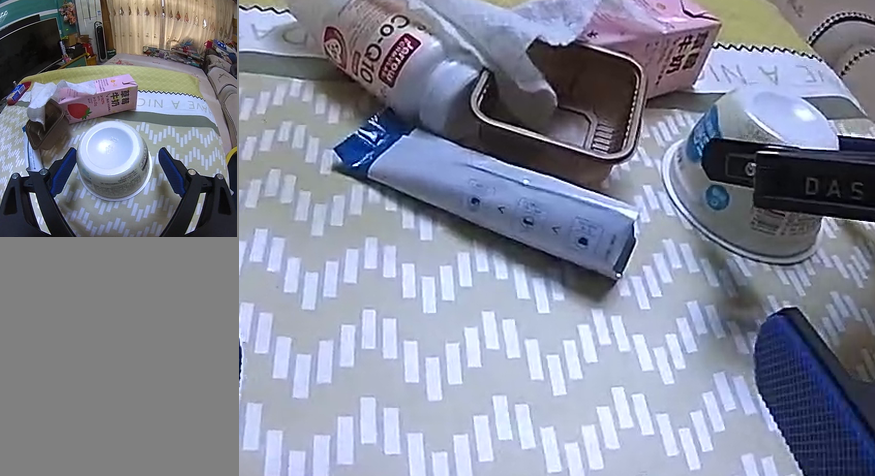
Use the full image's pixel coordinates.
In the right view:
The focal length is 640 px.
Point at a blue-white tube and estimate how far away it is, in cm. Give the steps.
Pixel: (497, 201)
Edges: (473, 225), (500, 161)
Size in the image = √((500 - 473)² + (225 - 161)²) = 69 px
Real size ≈ 2.8 cm
Depth = focal length · real size / size in the image = 640 · 2.8 / 69 = 26.0 cm
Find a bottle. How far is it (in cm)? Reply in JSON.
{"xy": [394, 66], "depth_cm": 28.9}
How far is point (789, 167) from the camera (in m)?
0.220
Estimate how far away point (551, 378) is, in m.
0.212
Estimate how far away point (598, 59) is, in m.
0.298
